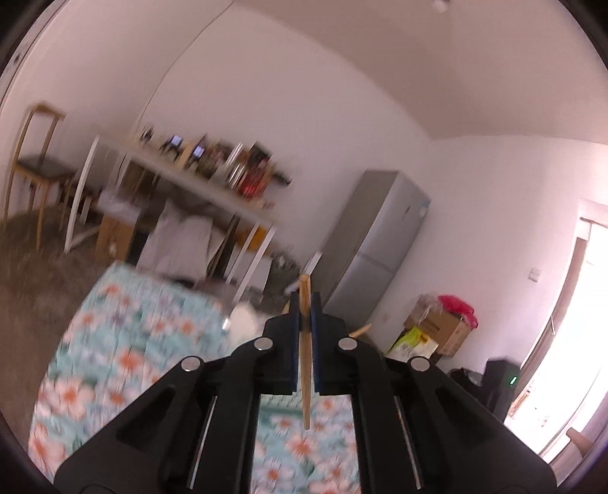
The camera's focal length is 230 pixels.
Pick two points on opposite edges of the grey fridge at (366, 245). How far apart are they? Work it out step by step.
Physical span ≈ 81.4 cm
Edges: (334, 227), (401, 264)
Apparent span = sqrt((401 - 334)^2 + (264 - 227)^2) = 77 px
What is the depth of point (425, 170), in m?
2.666
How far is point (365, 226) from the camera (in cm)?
215.7
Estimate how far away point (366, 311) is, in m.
2.345
